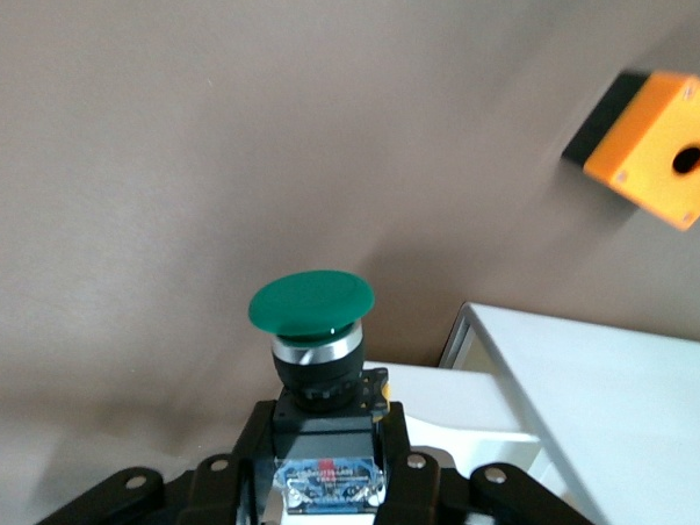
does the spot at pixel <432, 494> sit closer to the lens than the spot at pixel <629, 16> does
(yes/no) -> Yes
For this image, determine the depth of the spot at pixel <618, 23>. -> About 294 millimetres from the camera.
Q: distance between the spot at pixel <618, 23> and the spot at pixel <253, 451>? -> I'd say 340 millimetres.
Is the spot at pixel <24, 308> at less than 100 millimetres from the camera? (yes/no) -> No
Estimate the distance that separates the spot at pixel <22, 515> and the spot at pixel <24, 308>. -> About 254 millimetres.
